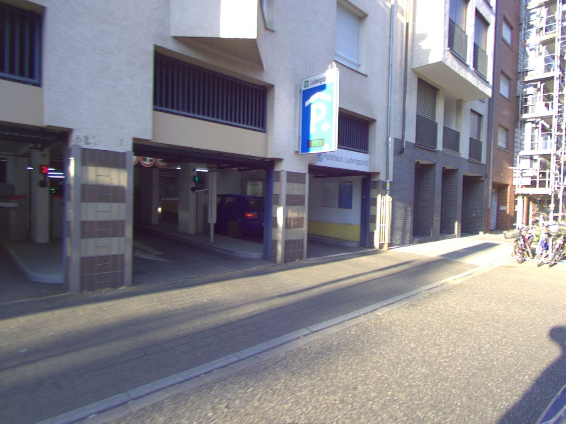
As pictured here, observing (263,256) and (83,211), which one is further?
(263,256)

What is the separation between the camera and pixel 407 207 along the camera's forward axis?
1162cm

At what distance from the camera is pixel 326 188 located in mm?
12354

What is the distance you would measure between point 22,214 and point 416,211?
12.4 m

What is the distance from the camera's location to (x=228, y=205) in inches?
479

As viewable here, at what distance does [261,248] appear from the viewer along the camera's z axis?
351 inches

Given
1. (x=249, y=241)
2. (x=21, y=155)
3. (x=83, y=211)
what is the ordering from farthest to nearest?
(x=21, y=155)
(x=249, y=241)
(x=83, y=211)

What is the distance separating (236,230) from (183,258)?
12.2 feet

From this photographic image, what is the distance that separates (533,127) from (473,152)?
9.13m

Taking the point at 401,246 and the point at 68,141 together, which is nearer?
the point at 68,141

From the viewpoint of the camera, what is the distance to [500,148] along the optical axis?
1790cm

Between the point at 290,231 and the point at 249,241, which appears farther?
the point at 249,241

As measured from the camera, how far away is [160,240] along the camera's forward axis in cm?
1046

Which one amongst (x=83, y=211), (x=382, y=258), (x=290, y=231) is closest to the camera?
(x=83, y=211)

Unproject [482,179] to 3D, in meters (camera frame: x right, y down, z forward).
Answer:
(9.94, -1.57, 17.08)

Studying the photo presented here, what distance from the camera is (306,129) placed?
7.70 m

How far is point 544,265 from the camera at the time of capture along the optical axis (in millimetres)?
8404

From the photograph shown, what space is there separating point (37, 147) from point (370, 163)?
8.03 metres

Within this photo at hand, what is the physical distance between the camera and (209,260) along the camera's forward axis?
312 inches

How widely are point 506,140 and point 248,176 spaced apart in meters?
14.6

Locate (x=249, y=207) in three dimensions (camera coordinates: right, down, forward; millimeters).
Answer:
(-1086, -123, 11531)

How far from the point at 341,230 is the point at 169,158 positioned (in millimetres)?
6258

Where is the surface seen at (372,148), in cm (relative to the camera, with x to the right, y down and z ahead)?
(267, -181, 1029)
